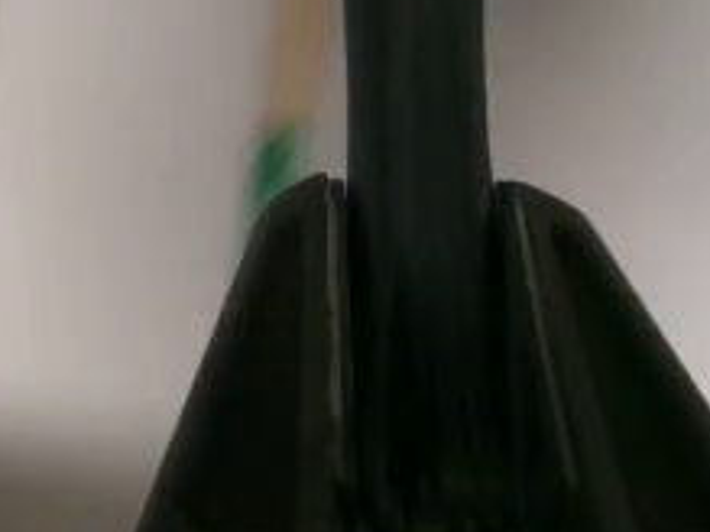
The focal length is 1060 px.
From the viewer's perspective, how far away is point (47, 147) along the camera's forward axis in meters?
0.352

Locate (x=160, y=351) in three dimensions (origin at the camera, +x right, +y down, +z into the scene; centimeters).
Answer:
(-6.5, 2.8, 35.1)

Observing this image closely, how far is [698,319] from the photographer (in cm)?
33.0

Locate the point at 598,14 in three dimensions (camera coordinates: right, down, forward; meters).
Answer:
(0.076, -0.079, 0.330)

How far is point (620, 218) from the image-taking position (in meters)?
0.330

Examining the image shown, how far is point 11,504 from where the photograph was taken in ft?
1.191

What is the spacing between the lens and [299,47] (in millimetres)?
336

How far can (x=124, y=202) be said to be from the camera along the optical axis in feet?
1.153

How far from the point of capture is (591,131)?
1.087ft

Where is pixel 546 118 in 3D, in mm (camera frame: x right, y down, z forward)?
(60, -47, 333)

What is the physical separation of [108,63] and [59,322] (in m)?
0.089

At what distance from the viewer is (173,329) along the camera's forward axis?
0.350 m

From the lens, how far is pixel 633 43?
1.079 feet

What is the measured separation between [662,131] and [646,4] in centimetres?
4.0
